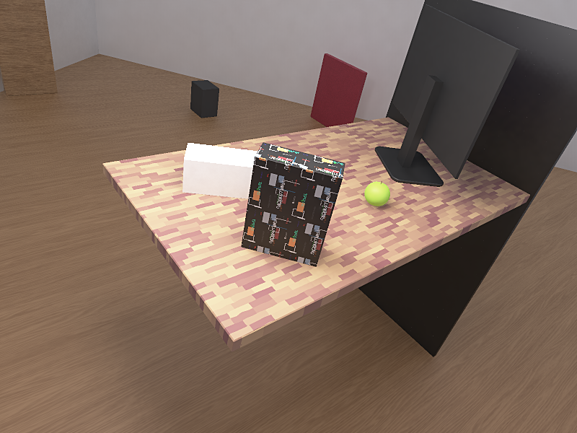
between the monitor @ <446, 95> and the box @ <291, 203> which is further from camera
=> The monitor.
Range to the surface at <421, 330>? (in centimetres)
=> 179.6 centimetres.
What is the distance between the camera and the surface at <396, 346>? (in centimetres)
=> 179.1 centimetres.
Give the range difference of the surface at <44, 426> relative to the surface at <188, 286>. (in centimetres)
=> 51.9 centimetres.
Check if the surface at <269, 194> is closer to camera than the surface at <245, 388>. Reply YES or NO.
=> YES.
Could you estimate how far the surface at <306, 211> is from the camera? (in centimetres)
=> 77.6 centimetres.
